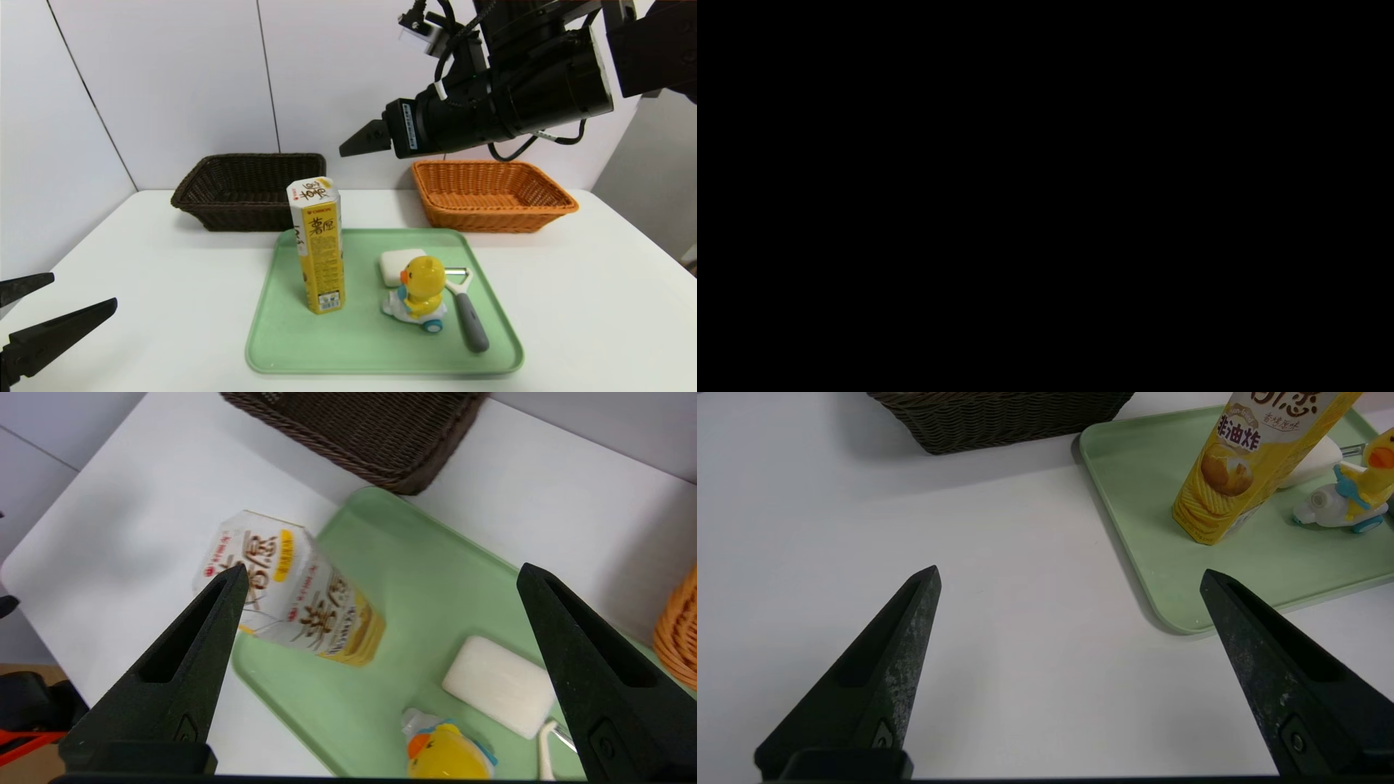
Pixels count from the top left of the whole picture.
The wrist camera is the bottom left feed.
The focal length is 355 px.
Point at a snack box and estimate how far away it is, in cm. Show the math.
Pixel: (294, 604)
Edge pixels: (273, 642), (316, 544)
Span in pixels = sqrt((316 - 273)^2 + (642 - 544)^2) = 107 px
Physical span ≈ 5.6 cm
Distance = focal length * physical span / span in pixels = 355 * 5.6 / 107 = 18.6 cm
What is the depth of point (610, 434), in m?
0.351
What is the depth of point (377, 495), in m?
0.407
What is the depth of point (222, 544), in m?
0.191
